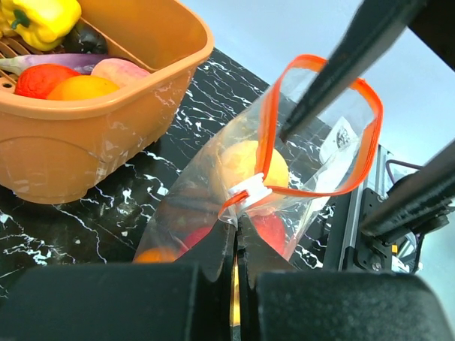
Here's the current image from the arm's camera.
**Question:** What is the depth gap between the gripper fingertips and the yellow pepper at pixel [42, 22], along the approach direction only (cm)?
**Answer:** 30.5 centimetres

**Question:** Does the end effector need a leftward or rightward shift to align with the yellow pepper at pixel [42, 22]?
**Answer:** left

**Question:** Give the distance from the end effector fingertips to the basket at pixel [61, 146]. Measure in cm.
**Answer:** 18.0 centimetres

